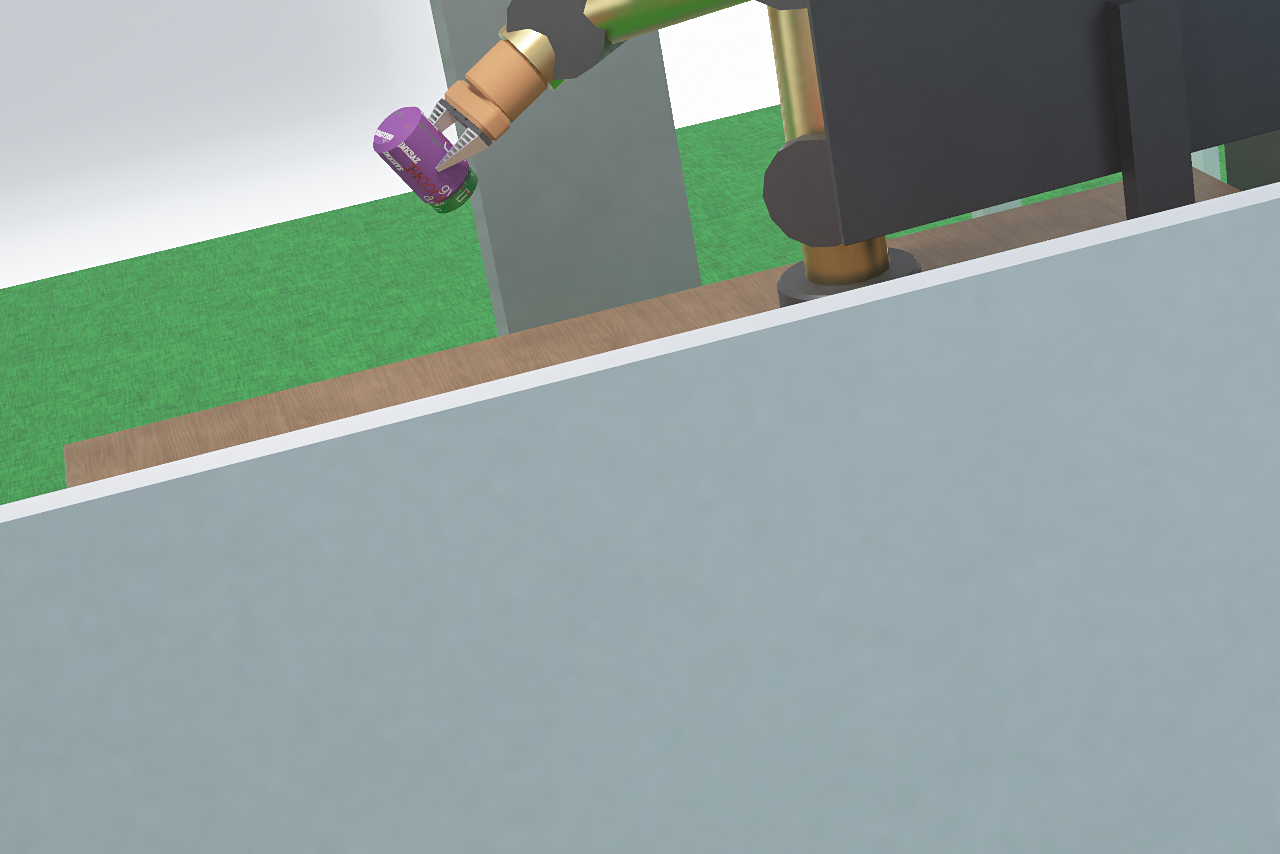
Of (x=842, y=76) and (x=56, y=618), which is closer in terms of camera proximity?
(x=56, y=618)

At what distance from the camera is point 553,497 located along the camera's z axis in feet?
3.41

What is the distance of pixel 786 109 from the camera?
2.18 metres

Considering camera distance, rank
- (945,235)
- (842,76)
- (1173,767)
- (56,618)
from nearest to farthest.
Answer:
(56,618) → (1173,767) → (842,76) → (945,235)

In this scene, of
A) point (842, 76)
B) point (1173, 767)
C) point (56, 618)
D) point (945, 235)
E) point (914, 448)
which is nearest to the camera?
point (56, 618)

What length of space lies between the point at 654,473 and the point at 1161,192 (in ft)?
3.80

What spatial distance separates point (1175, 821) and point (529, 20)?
1.34 m

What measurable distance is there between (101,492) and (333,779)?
169mm

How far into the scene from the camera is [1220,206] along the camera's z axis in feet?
3.55

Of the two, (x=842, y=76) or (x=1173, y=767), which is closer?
(x=1173, y=767)

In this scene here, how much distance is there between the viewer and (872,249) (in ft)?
7.28

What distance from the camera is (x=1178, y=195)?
2.10m

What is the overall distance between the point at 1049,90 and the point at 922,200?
5.71 inches

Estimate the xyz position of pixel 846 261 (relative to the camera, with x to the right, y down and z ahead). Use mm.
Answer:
(191, -153, 2215)

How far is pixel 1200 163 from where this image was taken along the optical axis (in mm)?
4519

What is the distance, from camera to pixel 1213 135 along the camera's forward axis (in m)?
2.12

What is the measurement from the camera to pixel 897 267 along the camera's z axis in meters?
2.24

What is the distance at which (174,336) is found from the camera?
5400mm

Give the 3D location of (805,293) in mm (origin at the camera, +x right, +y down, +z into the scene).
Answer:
(154, -124, 2221)

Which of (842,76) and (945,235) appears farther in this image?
(945,235)

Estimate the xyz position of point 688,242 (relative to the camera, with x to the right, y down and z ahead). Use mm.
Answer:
(64, -244, 3162)

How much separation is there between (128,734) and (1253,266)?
543 millimetres

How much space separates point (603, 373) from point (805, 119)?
1.18 m
